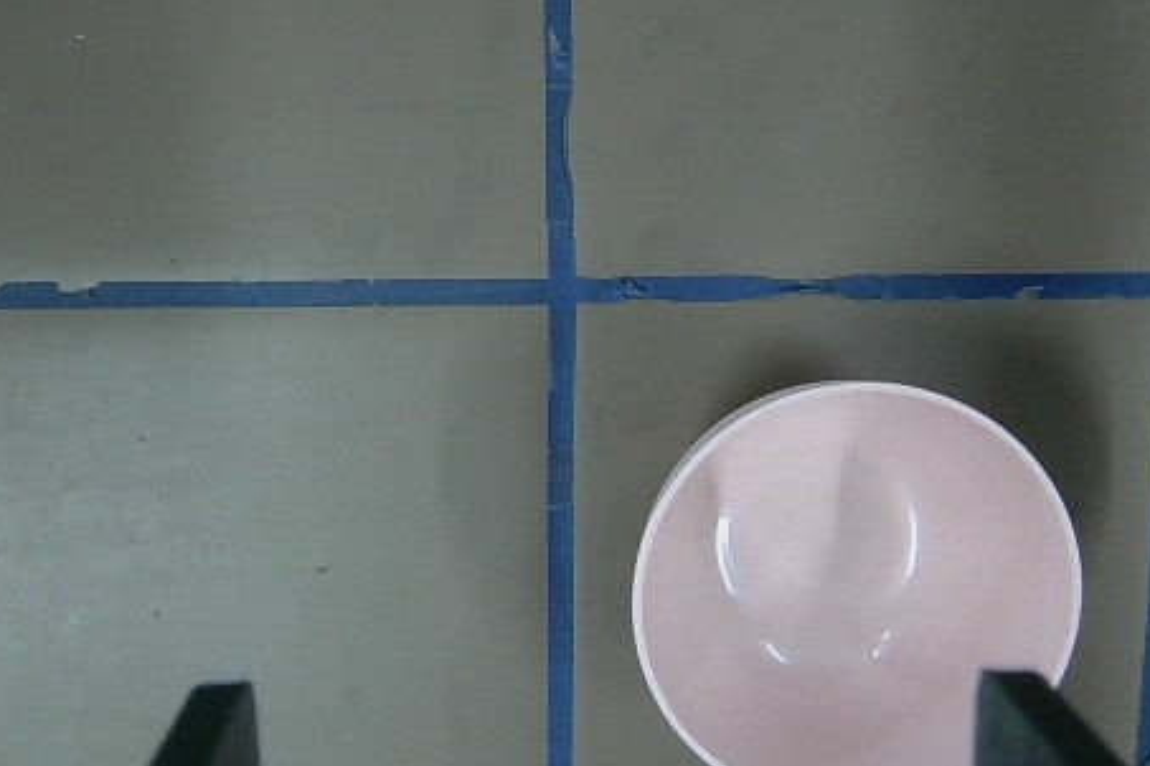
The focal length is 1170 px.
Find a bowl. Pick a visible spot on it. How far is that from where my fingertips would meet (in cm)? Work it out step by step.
Where the fingertips would meet: pixel (609, 712), depth ≈ 16.0 cm
Bowl: pixel (861, 589), depth ≈ 45.6 cm
Ahead = object depth − fingertip depth = 45.6 − 16.0 = 29.6 cm
Right of the fingertips ≈ 11.8 cm
Down from the fingertips ≈ 6.4 cm
Distance = √(ahead² + right² + down²) = √(29.6² + 11.8² + 6.4²) = 32.5 cm
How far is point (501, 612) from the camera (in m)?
0.460
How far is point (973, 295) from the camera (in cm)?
44.5
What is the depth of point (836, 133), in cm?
43.5
